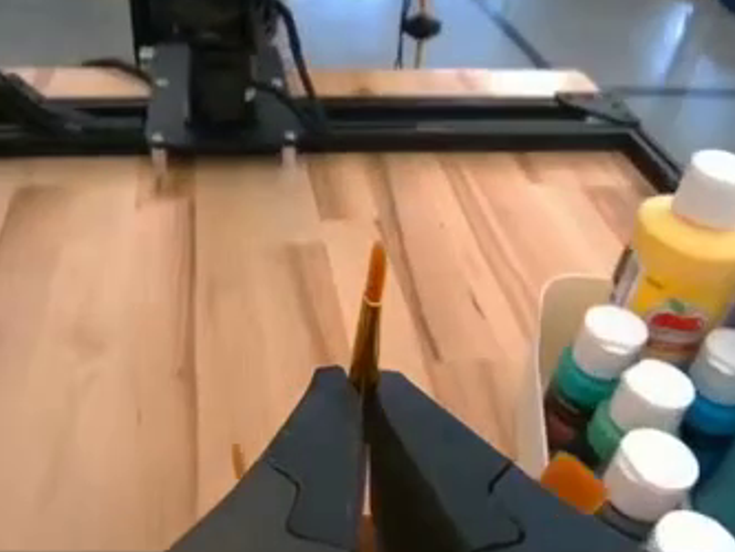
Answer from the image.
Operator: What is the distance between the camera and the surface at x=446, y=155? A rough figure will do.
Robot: ~0.64 m
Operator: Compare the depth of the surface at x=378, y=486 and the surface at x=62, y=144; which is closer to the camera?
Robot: the surface at x=378, y=486
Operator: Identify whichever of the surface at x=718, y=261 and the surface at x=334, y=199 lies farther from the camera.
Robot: the surface at x=334, y=199
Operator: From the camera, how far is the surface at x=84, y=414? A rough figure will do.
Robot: ~0.37 m
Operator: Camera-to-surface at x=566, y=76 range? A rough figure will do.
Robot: ~0.81 m
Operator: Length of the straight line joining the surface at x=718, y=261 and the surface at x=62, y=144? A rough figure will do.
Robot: ~0.49 m
